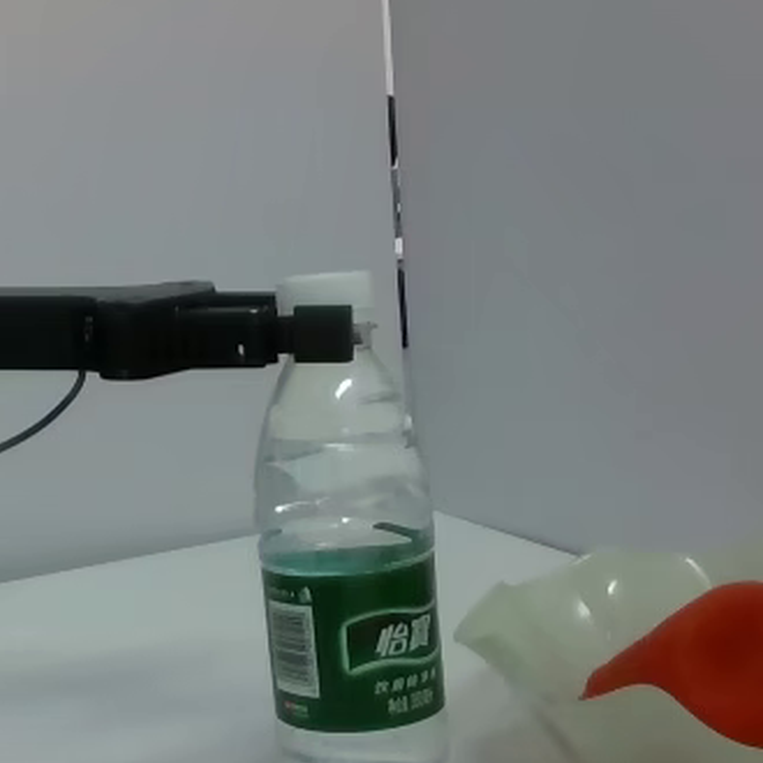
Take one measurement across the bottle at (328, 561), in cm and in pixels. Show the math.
True size ~ 5.8 cm
Edge pixels: (263, 567), (433, 553)
Size in pixels = sqrt((433 - 263)**2 + (567 - 553)**2) = 171 px
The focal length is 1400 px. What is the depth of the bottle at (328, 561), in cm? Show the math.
Depth = focal length * true size / size in pixels = 1400 * 5.8 / 171 = 47.5 cm
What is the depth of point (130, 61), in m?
0.851
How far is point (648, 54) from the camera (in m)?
0.694
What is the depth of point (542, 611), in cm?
57.7
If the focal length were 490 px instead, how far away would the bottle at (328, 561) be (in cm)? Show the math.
Depth = focal length * true size / size in pixels = 490 * 5.8 / 171 = 16.6 cm
